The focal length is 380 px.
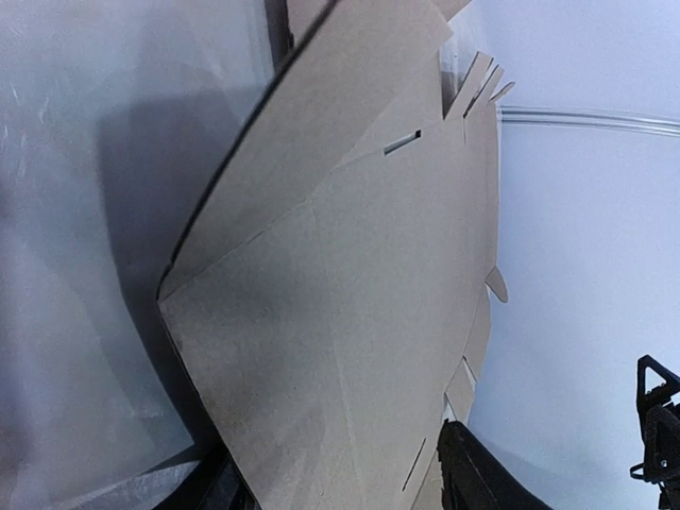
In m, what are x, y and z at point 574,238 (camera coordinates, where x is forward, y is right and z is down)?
(0.668, 0.477, -0.035)

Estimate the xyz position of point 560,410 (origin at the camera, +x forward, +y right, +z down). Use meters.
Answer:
(0.620, 0.439, 0.310)

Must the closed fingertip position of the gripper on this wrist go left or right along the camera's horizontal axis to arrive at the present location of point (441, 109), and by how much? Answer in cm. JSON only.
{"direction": "right", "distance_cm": 6.9}

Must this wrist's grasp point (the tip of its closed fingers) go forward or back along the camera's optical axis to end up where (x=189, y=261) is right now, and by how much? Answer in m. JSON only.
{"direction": "back", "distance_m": 0.021}

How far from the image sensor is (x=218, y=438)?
0.09 meters

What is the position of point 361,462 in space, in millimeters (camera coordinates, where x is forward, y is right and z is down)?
(169, 10, 104)

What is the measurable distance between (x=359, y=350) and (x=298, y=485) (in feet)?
0.20

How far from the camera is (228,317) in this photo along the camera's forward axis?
8.8 cm

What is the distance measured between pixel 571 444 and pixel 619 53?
739 millimetres

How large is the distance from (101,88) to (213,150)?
30 millimetres

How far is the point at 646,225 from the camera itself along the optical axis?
592mm

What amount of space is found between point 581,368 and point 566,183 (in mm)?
384

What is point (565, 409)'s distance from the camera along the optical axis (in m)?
0.62

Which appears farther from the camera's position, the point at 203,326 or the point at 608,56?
the point at 608,56

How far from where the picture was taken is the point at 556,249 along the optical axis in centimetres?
68.2

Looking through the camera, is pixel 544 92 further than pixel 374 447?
Yes

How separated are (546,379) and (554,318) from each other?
0.12 meters

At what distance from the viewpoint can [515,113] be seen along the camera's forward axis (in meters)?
0.74

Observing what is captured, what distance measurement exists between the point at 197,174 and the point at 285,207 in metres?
0.03

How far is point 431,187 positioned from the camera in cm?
23.5

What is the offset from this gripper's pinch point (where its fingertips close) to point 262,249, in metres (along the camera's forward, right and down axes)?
(0.004, -0.022, -0.052)

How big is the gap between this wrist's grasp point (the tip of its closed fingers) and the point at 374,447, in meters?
0.10

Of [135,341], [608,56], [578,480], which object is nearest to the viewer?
[135,341]

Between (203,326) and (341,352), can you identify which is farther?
(341,352)

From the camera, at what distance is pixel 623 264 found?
608mm

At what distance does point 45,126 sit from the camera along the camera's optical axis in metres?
0.04

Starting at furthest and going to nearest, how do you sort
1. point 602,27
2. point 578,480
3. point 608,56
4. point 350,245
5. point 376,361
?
point 578,480 → point 608,56 → point 602,27 → point 376,361 → point 350,245
